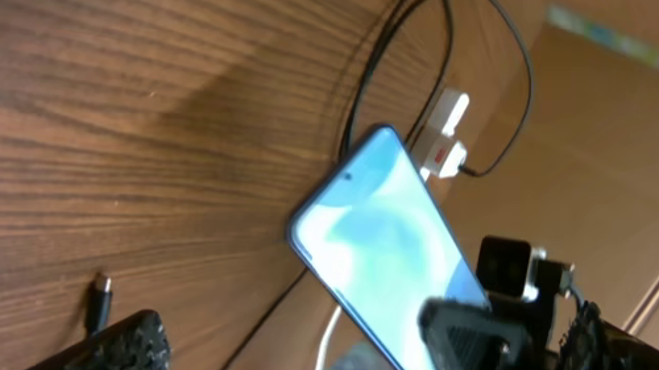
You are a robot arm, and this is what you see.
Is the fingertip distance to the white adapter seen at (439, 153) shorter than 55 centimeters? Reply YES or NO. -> YES
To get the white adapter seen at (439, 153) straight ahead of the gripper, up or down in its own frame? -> down
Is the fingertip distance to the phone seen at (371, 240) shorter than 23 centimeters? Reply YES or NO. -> YES
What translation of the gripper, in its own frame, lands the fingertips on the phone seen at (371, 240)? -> left: 0.1 centimeters, down: 3.8 centimeters and forward: 9.4 centimeters
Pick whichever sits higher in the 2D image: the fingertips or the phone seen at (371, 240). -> the phone seen at (371, 240)
